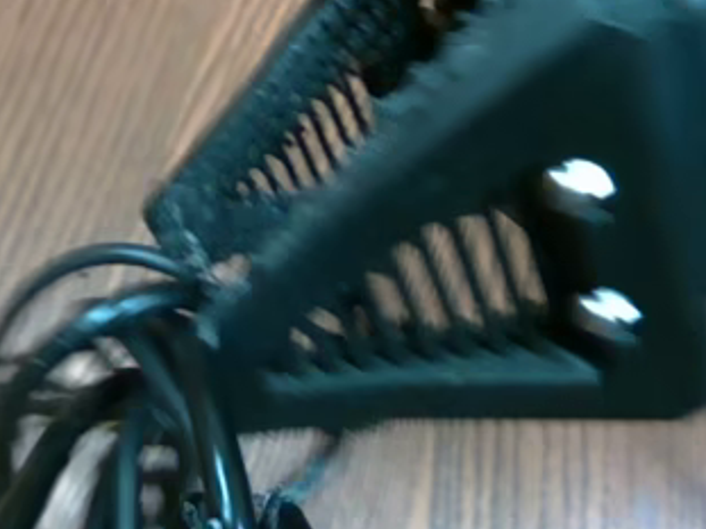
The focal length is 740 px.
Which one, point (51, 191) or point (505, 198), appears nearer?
point (505, 198)

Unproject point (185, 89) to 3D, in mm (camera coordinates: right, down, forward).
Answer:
(-93, -97, 401)

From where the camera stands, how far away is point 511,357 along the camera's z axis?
112 mm

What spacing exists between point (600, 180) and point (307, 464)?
253mm

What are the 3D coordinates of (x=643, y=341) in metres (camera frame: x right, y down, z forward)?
(0.038, 0.010, 0.102)

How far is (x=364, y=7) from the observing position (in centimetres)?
14.9

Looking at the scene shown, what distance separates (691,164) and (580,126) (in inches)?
0.53

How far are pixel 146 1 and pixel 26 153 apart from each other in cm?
12.3

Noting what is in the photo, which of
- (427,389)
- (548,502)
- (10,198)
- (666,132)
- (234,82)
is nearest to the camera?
(666,132)

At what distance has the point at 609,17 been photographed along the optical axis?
0.262 feet

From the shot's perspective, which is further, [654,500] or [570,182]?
[654,500]

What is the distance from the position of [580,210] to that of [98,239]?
0.992ft

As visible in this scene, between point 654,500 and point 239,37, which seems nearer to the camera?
point 654,500

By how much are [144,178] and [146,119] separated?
0.123 ft

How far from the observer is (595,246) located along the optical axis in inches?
3.81

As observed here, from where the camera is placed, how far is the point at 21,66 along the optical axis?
0.396 m

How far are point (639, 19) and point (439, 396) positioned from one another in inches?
2.25

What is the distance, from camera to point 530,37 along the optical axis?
84mm

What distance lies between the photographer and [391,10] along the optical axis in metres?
0.151

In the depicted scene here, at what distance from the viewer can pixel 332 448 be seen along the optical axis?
32.5cm

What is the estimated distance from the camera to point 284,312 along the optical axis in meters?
0.104

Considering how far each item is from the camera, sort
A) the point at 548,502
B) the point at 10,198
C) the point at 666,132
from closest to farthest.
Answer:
1. the point at 666,132
2. the point at 548,502
3. the point at 10,198

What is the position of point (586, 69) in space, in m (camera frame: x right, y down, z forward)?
(0.024, -0.021, 0.082)
